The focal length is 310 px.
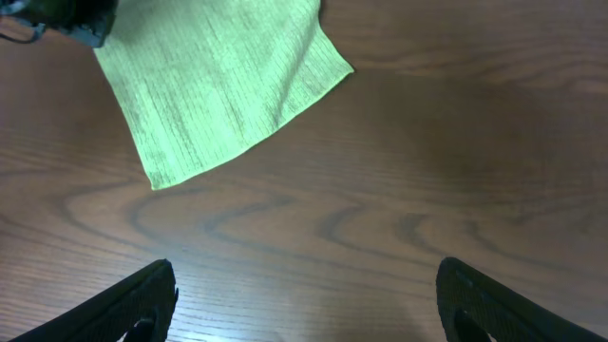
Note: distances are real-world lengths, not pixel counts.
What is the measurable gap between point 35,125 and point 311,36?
382 mm

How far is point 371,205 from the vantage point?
0.366 m

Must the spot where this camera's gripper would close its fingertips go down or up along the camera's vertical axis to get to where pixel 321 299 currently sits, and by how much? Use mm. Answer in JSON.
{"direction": "down", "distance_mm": 111}

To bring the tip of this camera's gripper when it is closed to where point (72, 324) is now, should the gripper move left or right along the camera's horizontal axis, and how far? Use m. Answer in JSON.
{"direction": "left", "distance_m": 0.043}

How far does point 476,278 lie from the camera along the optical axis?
7.7 centimetres

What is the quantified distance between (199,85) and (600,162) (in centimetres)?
50.6

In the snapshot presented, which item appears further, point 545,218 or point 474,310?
point 545,218

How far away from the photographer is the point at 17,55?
422mm

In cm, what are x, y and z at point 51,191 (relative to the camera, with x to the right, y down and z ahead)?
(-31.1, 2.7, 38.1)

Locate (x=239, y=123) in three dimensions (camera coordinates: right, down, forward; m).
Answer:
(-0.078, -0.059, 0.391)

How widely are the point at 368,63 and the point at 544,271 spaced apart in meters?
0.322

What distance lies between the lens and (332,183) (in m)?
0.373

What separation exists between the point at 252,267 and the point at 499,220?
29.3 centimetres

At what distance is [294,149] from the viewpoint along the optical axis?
1.256 feet

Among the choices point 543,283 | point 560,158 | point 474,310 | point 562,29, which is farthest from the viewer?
point 562,29

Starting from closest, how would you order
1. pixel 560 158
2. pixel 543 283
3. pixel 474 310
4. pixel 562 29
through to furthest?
pixel 474 310 < pixel 543 283 < pixel 560 158 < pixel 562 29

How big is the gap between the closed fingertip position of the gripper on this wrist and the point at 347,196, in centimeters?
28.0

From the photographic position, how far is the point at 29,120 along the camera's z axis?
40.2 cm

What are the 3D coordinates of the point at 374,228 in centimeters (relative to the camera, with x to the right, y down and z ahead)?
(8.6, 6.9, 36.0)

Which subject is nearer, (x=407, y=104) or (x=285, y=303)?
(x=285, y=303)

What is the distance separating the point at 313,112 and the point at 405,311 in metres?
0.255

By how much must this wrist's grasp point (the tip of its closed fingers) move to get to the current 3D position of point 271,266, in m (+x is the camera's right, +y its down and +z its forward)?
(-0.034, 0.077, 0.260)

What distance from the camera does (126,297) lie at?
7.1cm

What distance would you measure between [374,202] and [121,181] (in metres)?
0.312

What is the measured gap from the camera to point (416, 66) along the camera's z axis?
1.318ft

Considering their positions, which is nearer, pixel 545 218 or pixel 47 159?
pixel 545 218

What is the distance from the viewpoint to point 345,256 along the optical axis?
0.354 metres
